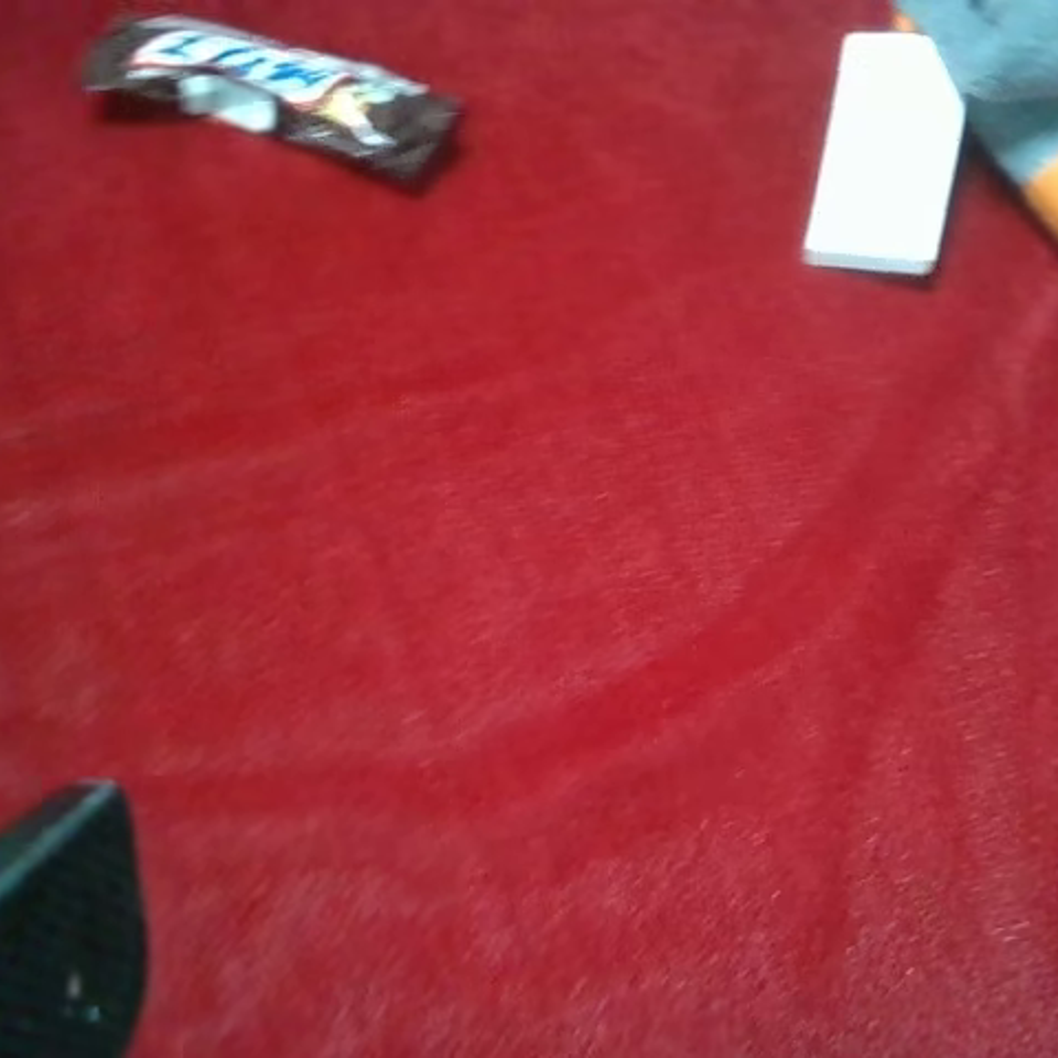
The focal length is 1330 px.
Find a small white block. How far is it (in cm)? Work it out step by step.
Position in the image: (898, 104)
Edge pixels: (826, 141), (956, 166)
Size in the image = √((956 - 826)² + (166 - 141)²) = 132 px
Real size ≈ 4.4 cm
Depth = focal length × real size / size in the image = 1330 × 4.4 / 132 = 44.3 cm
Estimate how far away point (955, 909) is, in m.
0.35
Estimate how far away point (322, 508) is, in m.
0.36
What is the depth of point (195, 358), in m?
0.38
